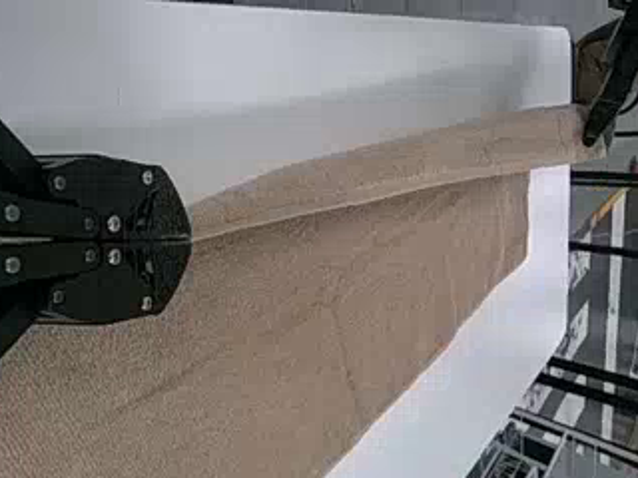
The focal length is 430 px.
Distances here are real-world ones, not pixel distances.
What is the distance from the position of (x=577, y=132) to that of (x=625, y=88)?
3.04 inches

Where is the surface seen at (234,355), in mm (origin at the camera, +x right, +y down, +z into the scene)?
(-59, 81, 304)

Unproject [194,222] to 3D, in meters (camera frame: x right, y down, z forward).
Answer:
(-0.076, -0.010, 0.268)

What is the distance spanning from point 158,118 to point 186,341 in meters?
0.137

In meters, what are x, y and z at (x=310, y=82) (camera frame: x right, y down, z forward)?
(-0.006, -0.118, 0.327)

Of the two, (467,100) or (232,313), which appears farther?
(467,100)

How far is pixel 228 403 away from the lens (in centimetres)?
30.3

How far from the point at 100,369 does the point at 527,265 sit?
633mm

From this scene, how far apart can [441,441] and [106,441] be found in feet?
1.384

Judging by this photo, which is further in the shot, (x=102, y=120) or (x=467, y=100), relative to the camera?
(x=467, y=100)

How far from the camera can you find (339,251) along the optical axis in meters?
0.367

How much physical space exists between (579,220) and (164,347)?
13.761 feet

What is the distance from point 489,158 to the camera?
431 millimetres

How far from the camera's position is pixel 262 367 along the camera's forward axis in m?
0.322

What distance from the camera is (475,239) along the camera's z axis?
0.539 meters

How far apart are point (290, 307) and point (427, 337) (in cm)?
21.5

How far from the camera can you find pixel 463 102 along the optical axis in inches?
19.18

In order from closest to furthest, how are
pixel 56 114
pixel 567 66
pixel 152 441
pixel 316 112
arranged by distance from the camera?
pixel 56 114 < pixel 152 441 < pixel 316 112 < pixel 567 66

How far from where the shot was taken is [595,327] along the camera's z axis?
15.455 ft

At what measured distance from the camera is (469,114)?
499 mm

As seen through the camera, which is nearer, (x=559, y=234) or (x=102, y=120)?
(x=102, y=120)

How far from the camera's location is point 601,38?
183.5cm

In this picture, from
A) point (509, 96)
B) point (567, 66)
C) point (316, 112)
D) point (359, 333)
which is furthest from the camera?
point (567, 66)
